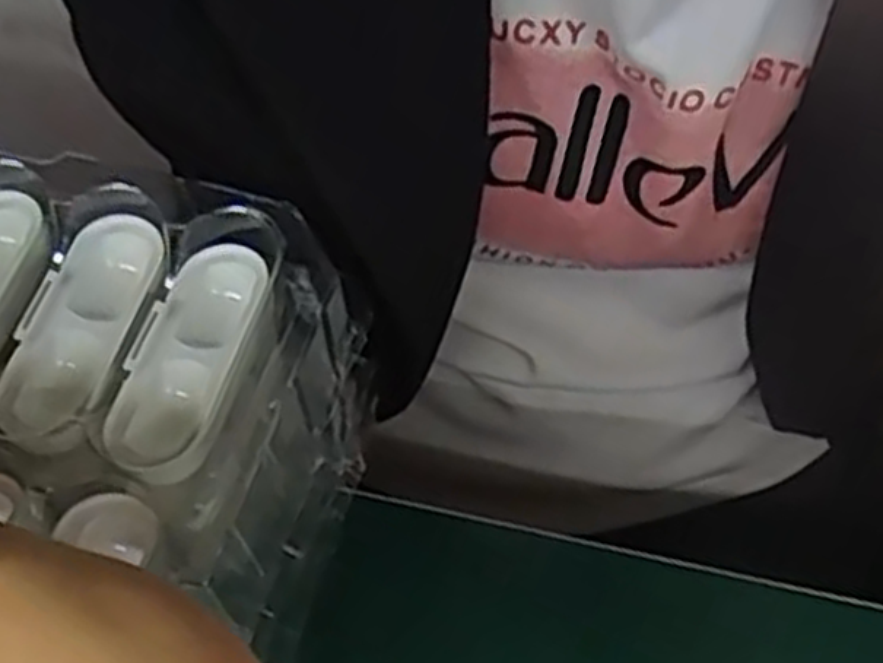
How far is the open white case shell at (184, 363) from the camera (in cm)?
26.1
